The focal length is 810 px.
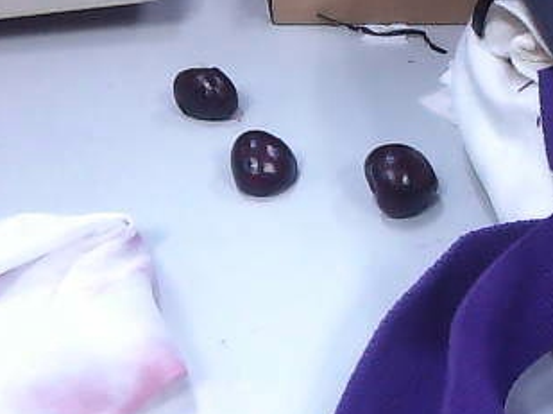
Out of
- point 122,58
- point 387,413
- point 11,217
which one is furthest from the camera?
point 122,58

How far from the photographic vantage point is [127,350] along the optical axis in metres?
0.259

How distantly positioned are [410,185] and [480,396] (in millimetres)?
128

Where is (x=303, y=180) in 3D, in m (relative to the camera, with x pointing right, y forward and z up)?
(0.012, 0.350, 0.011)

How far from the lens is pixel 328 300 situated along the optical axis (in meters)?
0.291

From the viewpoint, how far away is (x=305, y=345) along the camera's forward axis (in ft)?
0.904

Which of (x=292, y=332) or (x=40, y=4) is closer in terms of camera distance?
(x=292, y=332)

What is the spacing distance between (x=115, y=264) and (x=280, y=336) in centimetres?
6.4

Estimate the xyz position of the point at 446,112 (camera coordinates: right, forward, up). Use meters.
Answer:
(0.080, 0.383, 0.045)

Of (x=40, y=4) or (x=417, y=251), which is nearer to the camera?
(x=417, y=251)

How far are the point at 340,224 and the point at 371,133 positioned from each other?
0.067m

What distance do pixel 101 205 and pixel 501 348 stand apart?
0.186m

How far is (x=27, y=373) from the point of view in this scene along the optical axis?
0.852 feet

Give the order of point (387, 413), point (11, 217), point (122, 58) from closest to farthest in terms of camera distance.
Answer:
point (387, 413), point (11, 217), point (122, 58)

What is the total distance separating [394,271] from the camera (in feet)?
0.983

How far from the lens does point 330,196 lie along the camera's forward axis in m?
0.340

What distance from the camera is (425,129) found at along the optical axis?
37.3 centimetres

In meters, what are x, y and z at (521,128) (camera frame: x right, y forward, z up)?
(0.091, 0.297, 0.030)

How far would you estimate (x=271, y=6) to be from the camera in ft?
1.537

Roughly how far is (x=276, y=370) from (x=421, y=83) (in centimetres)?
19.4

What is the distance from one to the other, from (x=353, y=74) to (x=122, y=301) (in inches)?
7.77

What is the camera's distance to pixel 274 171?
13.38 inches
